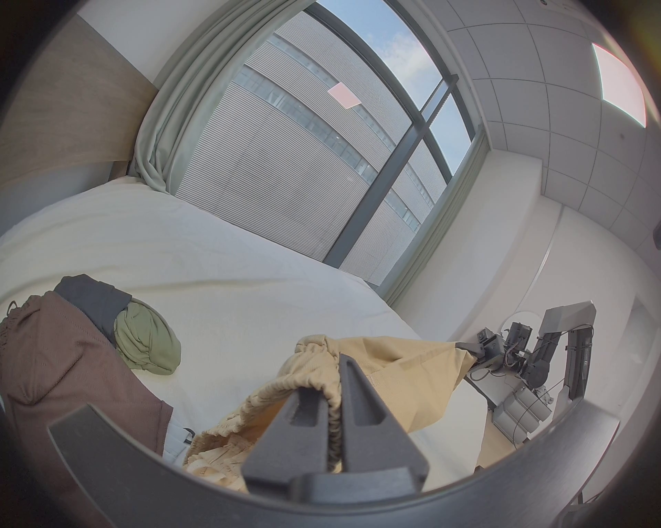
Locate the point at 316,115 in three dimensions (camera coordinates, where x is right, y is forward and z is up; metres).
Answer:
(-0.091, 0.981, 1.000)

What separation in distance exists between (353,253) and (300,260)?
619 millimetres

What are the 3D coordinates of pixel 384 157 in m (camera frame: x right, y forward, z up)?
(0.475, 1.396, 0.940)

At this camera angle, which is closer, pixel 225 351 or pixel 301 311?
pixel 225 351

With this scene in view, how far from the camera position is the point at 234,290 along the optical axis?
0.47 metres

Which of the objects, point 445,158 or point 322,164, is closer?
point 322,164

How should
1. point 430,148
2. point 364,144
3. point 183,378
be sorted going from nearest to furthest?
point 183,378 → point 364,144 → point 430,148

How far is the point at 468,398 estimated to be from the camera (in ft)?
2.03

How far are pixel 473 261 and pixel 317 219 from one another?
1.73 m

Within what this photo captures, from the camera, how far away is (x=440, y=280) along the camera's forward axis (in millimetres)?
1854

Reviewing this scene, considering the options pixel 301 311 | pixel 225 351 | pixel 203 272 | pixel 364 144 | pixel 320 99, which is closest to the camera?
pixel 225 351

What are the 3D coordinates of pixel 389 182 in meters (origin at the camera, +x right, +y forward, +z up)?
(0.495, 1.375, 0.688)

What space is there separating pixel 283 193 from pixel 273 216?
17.2 centimetres

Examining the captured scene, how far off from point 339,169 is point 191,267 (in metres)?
1.21

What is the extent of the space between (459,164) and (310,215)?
203.2cm

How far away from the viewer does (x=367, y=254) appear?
1694mm

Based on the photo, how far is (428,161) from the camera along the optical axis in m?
1.54

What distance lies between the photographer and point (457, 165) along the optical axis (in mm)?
1760

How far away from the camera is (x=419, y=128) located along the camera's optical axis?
1275 millimetres

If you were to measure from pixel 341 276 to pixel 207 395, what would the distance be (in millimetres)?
1220

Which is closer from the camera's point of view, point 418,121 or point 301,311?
point 301,311

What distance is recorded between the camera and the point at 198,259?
479mm

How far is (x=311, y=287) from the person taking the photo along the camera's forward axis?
0.84 metres
